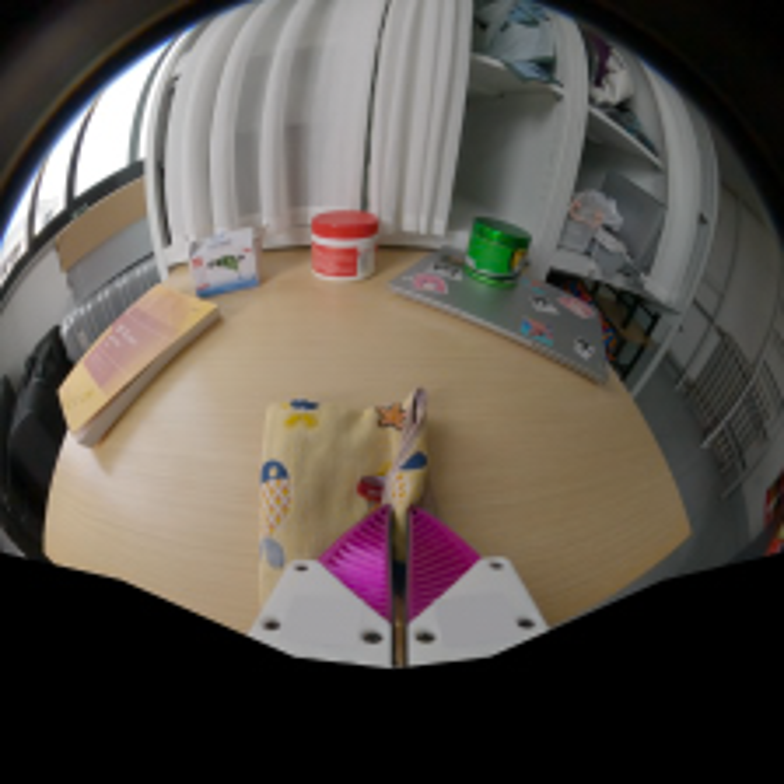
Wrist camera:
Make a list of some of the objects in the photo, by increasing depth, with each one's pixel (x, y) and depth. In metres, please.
small white box: [229, 260]; 0.351 m
red and white jar: [344, 243]; 0.365 m
gray laptop: [540, 316]; 0.373 m
green jar: [498, 250]; 0.379 m
white plastic bag: [589, 211]; 0.490 m

